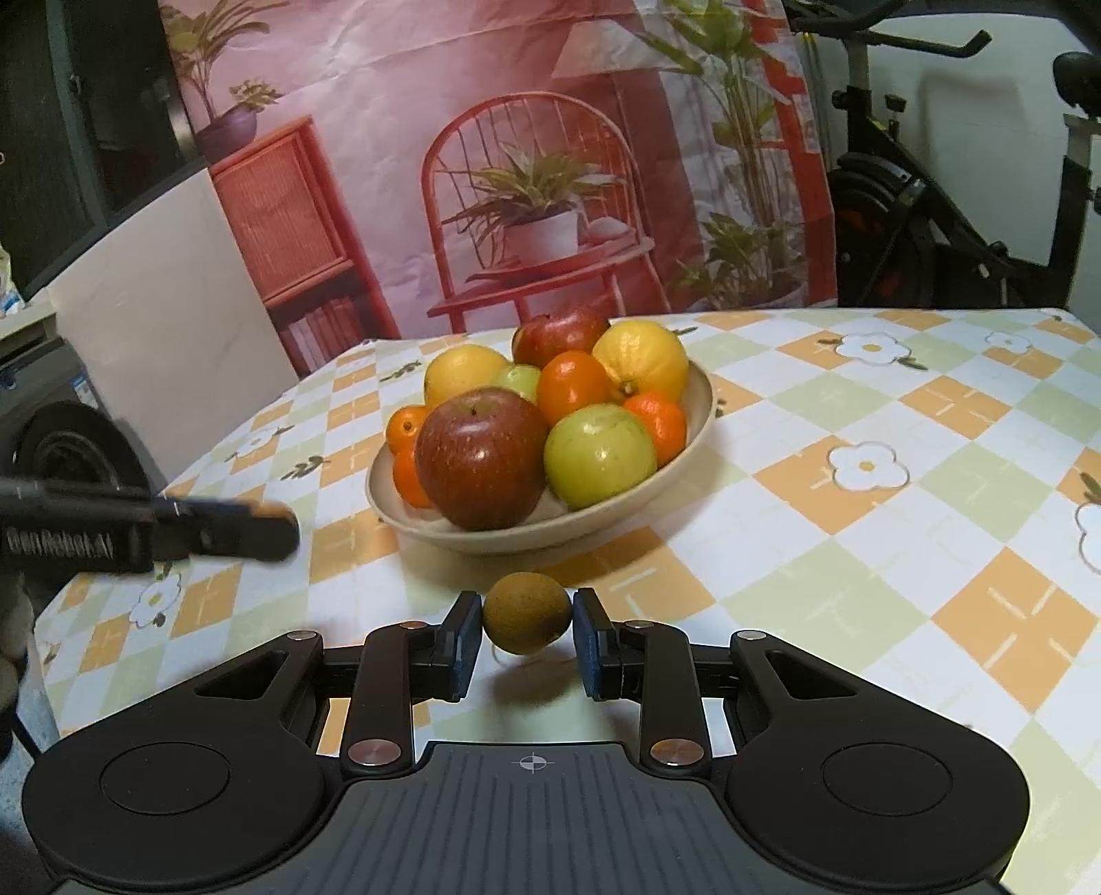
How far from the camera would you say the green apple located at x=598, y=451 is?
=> 7.8 in
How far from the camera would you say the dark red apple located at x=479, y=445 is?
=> 8.3 in
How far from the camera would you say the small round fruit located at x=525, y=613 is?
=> 5.5 in
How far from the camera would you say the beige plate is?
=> 7.7 in
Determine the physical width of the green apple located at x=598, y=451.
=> 1.8 in
